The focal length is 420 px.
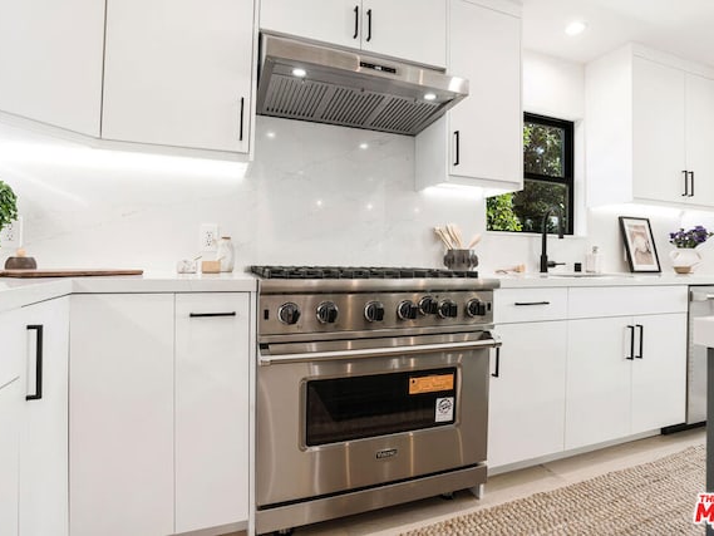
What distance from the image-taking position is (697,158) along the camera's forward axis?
123 inches

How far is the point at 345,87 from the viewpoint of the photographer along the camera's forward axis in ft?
6.12

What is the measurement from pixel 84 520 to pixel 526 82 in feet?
11.0

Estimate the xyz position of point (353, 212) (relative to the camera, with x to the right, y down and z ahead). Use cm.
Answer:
(-2, -31, 237)

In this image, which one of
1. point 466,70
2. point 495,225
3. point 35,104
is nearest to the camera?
point 35,104

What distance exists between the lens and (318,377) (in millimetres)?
1568

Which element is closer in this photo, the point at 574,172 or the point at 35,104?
the point at 35,104

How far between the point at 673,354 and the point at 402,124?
82.6 inches

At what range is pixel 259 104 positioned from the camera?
2.06 meters

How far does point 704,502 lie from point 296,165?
2023mm

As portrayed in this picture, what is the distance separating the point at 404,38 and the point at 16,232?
1963 mm

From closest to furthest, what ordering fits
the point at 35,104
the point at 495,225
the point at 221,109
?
the point at 35,104 → the point at 221,109 → the point at 495,225

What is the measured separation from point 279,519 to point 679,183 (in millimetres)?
3389

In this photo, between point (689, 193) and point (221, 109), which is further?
point (689, 193)

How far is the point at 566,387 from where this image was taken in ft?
6.96

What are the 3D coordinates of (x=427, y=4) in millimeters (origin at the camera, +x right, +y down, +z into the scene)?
(353, -1328, 2106)

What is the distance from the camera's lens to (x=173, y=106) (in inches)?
66.9

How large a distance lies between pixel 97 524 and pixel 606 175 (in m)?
3.42

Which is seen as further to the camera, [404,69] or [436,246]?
[436,246]

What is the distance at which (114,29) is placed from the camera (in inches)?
63.5

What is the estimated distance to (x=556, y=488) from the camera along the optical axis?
197 cm

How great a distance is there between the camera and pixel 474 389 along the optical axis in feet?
6.01

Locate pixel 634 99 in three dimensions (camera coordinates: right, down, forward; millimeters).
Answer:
(1868, -1133, 2831)
